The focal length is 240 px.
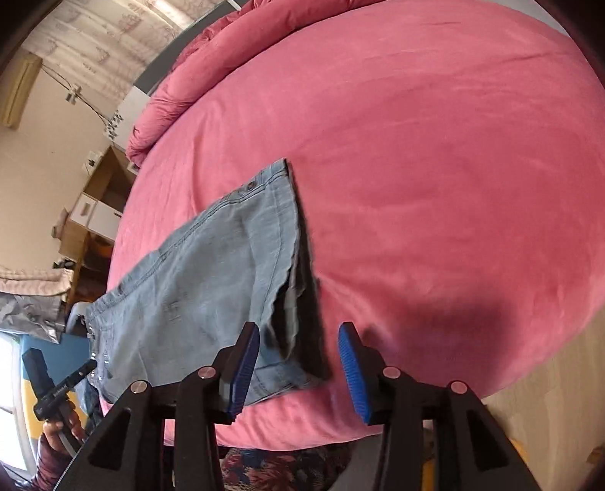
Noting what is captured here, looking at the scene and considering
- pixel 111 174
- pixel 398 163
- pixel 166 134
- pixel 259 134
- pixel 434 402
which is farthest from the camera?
pixel 111 174

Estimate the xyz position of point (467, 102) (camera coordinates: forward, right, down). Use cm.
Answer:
(15.3, 15.8, -14.2)

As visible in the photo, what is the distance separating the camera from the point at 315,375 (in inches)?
5.57

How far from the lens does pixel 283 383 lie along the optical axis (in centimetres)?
14.3

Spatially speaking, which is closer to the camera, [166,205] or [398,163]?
[398,163]

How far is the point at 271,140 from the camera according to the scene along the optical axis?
297mm

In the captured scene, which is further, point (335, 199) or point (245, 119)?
point (245, 119)

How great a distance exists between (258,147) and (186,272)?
0.635 ft

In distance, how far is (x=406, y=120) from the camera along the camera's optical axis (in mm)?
185

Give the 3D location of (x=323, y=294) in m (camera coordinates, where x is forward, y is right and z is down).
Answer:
(0.166, 0.015, 0.035)

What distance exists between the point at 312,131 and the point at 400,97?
0.110 metres

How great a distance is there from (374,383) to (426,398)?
0.067 ft

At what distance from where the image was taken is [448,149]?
0.512 feet

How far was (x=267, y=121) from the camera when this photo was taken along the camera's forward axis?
33.2 centimetres

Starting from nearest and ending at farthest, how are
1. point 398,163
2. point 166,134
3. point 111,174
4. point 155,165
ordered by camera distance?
point 398,163
point 155,165
point 166,134
point 111,174

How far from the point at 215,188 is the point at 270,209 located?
0.149 meters

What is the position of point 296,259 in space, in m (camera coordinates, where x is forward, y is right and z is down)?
(0.179, -0.005, 0.011)

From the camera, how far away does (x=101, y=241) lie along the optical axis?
1.213 m

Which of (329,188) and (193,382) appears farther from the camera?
(329,188)

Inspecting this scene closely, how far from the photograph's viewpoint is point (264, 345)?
0.150 m

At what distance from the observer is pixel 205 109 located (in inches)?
23.97

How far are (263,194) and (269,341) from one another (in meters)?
0.147

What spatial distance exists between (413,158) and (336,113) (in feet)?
0.392
